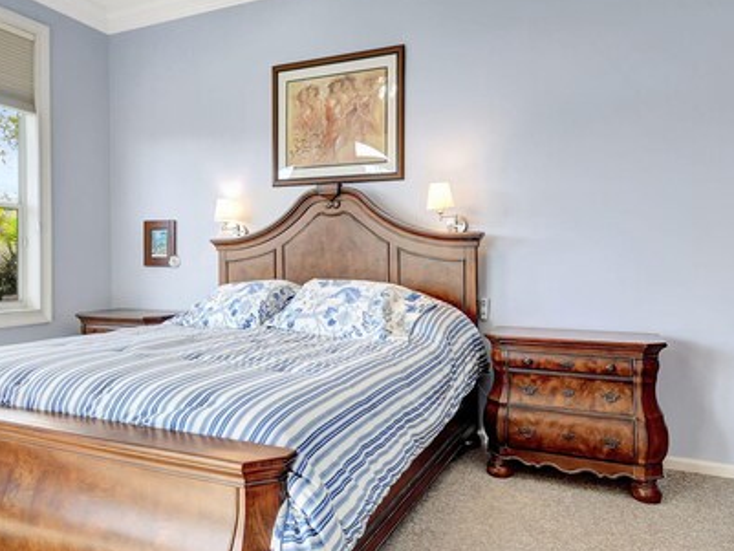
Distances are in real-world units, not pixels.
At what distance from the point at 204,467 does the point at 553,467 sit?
1938 mm

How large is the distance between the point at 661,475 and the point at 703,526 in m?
0.26

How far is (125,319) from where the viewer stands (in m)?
3.79

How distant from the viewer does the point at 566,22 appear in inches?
116

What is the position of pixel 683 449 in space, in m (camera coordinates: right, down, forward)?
(1.66, 0.90, 2.83)

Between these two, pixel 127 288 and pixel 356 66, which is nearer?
pixel 356 66

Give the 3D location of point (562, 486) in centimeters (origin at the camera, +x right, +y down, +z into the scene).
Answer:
(94, 101, 262)

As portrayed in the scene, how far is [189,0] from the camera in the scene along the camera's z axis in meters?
3.99

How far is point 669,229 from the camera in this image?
2791mm

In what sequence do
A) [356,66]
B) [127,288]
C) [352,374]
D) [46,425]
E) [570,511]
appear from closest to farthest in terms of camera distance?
[46,425], [352,374], [570,511], [356,66], [127,288]

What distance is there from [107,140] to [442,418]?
3674 millimetres

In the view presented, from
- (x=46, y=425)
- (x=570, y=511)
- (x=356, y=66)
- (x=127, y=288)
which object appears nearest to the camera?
(x=46, y=425)

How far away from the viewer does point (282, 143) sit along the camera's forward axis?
3.74 m

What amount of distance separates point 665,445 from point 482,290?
1218mm

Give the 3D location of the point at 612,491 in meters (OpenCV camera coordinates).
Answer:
(1.15, 1.01, 2.56)

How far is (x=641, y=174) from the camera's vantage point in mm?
2833

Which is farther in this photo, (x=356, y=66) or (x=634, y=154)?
(x=356, y=66)

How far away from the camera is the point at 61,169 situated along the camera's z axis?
13.2ft

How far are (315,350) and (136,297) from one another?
8.44 feet

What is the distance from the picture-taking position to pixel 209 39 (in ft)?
13.1

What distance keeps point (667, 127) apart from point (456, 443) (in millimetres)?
2016

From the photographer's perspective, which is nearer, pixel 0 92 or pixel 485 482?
pixel 485 482

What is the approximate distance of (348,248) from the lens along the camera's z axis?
348 centimetres
